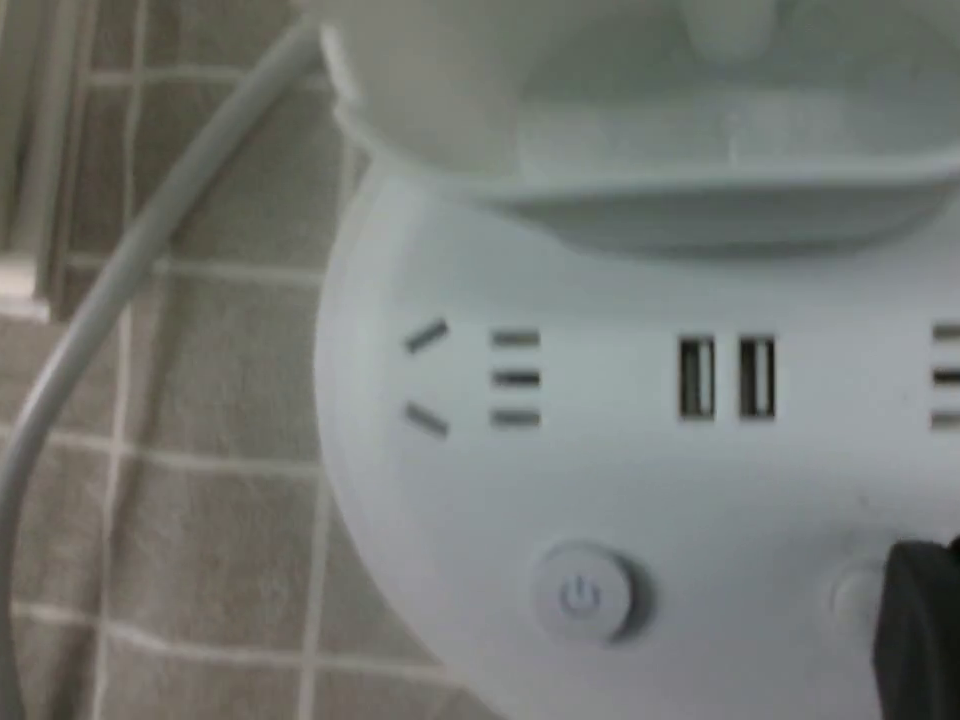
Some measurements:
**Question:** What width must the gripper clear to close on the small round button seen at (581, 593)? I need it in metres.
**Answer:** Around 0.016 m across.

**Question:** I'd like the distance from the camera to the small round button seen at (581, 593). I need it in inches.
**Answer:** Roughly 5.7 in from the viewpoint.

